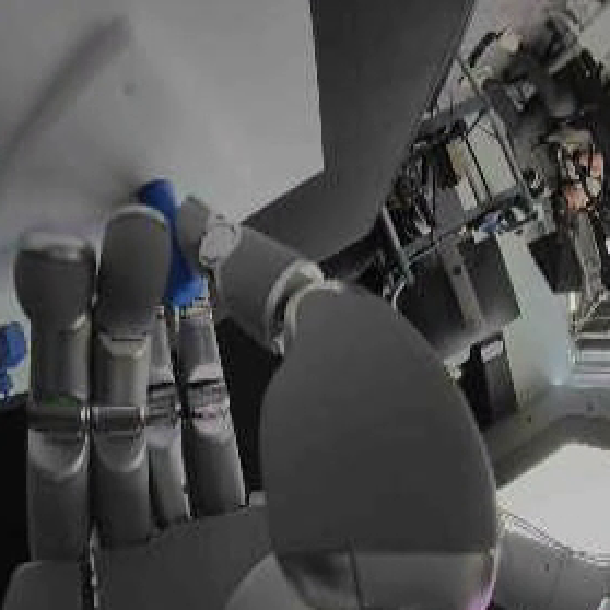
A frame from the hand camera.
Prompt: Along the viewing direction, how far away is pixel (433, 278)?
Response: About 1203 mm

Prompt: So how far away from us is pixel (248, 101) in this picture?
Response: About 109 mm

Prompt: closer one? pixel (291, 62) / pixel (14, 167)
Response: Pixel (14, 167)

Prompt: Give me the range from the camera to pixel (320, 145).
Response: About 177 mm

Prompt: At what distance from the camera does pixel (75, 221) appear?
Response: About 95 mm

